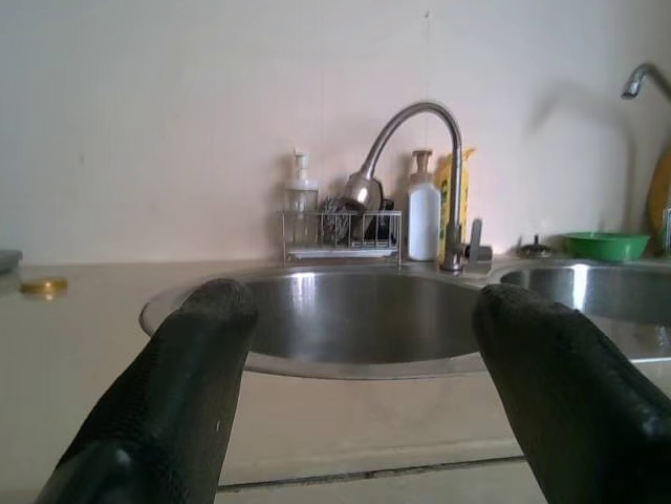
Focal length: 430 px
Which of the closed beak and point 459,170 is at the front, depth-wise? closed beak not visible
